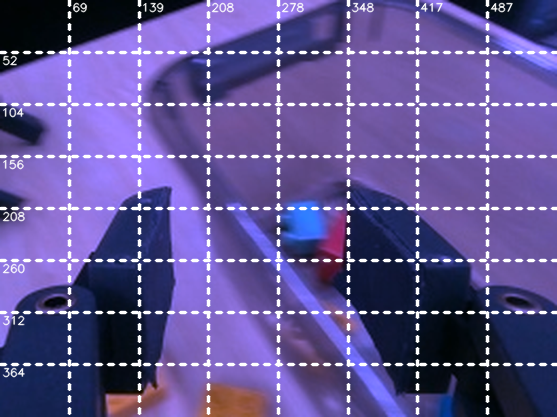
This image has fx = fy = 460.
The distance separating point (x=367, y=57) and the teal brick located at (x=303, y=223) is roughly 10.6 cm.
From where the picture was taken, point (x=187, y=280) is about 29.0 cm away.
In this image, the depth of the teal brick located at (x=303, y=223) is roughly 29.5 cm.
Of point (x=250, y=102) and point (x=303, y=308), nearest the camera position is point (x=303, y=308).
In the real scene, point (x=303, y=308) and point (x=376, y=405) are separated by 3.1 cm, point to point.
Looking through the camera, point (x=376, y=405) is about 12.3 cm away.
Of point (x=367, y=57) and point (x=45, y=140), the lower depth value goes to point (x=367, y=57).
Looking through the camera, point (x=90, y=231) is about 31.2 cm away.
